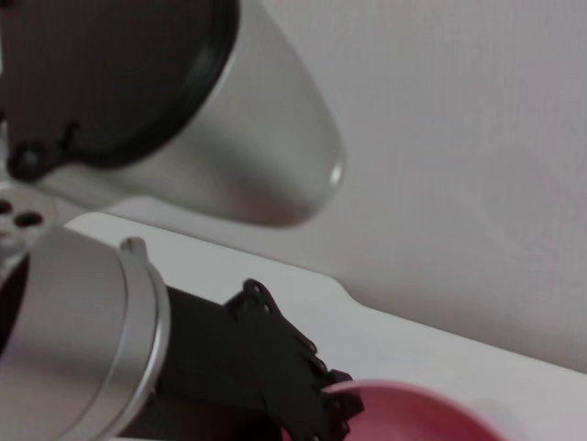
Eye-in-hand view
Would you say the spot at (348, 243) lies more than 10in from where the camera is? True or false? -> true
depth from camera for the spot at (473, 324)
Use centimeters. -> 51.2
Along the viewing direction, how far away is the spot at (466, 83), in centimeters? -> 36.1
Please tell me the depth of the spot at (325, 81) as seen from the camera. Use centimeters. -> 41.8
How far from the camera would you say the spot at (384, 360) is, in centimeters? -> 47.5
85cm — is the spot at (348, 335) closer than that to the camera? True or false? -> true
